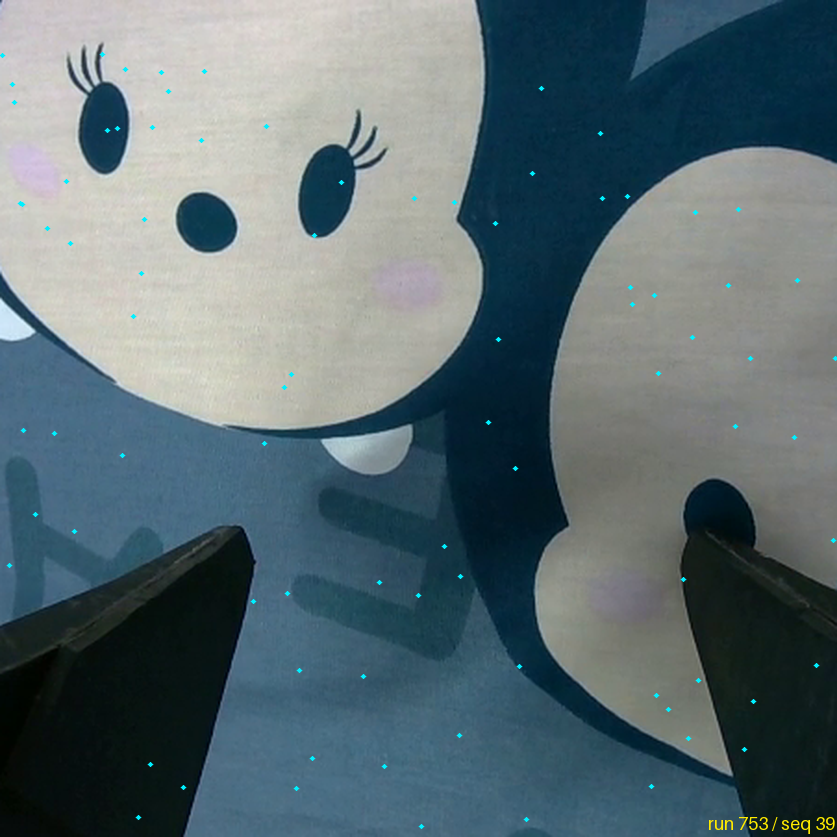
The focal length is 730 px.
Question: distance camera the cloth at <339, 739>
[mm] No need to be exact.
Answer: 180mm

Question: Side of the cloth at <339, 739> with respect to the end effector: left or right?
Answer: Left

